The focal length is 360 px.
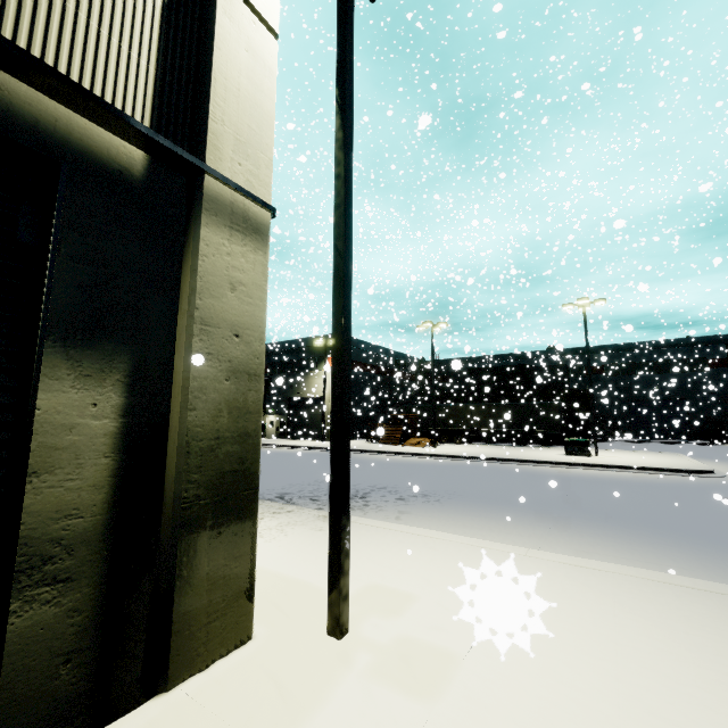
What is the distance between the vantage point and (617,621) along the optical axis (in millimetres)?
4211

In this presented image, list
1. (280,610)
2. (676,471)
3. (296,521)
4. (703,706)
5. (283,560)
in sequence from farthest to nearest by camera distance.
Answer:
(676,471) > (296,521) > (283,560) > (280,610) > (703,706)

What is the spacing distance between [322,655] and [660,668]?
3200mm

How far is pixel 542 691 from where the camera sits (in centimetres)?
313

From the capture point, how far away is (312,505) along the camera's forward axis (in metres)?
10.9

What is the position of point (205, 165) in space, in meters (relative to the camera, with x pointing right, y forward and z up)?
(-1.63, 3.75, 2.04)

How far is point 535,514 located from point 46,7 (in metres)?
12.2

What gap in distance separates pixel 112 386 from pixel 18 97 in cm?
227

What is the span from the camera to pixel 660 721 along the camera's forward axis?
2.83m

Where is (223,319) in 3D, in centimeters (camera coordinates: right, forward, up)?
(-148, 385, 47)

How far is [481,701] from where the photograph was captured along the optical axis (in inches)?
119

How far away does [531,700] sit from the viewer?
3029mm

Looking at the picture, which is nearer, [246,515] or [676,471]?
[246,515]

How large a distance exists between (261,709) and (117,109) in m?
5.09

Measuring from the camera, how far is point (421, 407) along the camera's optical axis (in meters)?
38.5

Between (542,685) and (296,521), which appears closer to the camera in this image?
(542,685)

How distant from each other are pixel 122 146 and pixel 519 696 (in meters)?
5.95

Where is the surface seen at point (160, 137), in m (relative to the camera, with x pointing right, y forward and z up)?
(-1.88, 3.38, 2.10)

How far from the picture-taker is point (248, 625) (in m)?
3.81

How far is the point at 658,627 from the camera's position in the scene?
4.10m

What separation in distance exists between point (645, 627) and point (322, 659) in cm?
361

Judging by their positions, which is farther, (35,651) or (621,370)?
(621,370)

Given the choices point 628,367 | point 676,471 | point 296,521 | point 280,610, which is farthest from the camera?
point 628,367
